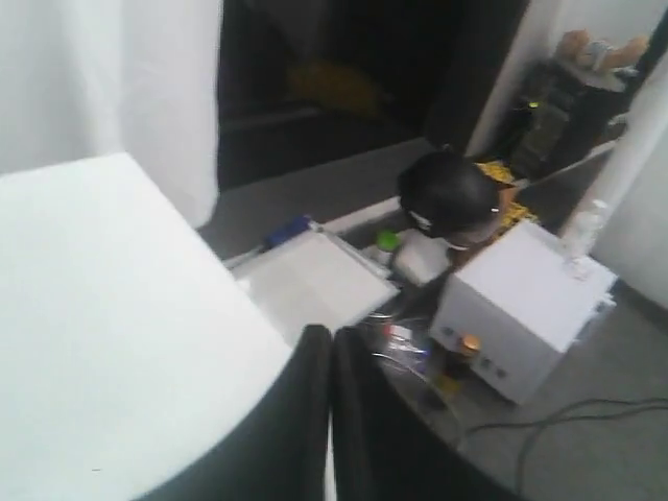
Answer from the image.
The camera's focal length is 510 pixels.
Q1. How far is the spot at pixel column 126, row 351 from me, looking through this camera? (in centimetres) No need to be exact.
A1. roughly 38 centimetres

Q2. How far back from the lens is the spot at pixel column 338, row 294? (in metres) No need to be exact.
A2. roughly 1.50 metres

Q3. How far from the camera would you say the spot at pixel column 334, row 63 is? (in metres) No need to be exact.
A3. roughly 2.35 metres

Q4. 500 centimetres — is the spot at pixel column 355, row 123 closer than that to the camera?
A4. yes

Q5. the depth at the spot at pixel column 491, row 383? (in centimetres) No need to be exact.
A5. roughly 123 centimetres

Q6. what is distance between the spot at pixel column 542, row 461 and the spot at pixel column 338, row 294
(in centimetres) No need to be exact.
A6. roughly 66 centimetres

